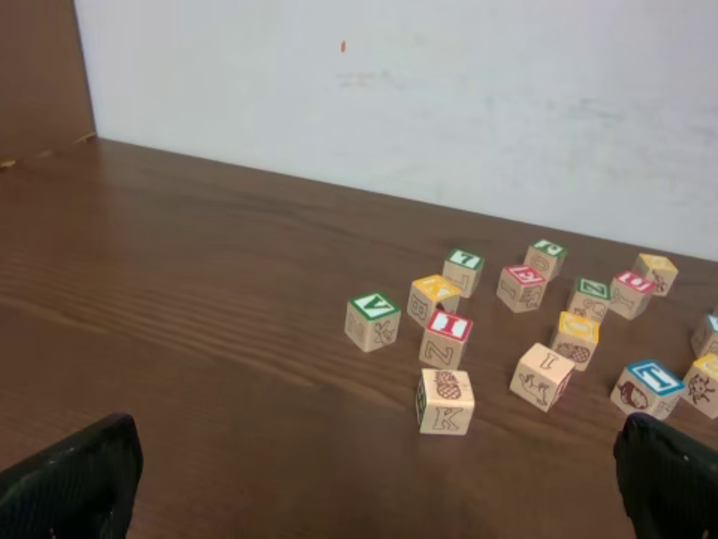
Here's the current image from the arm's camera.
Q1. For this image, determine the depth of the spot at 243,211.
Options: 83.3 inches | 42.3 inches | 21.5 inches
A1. 21.5 inches

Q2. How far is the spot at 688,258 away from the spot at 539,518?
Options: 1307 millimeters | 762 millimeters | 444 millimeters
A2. 444 millimeters

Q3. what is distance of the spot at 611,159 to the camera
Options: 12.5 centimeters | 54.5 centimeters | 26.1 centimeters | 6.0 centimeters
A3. 54.5 centimeters

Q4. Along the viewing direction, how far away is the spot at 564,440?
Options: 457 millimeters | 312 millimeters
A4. 312 millimeters

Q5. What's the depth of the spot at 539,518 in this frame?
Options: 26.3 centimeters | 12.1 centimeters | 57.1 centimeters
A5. 26.3 centimeters

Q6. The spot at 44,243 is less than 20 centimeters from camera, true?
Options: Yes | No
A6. No

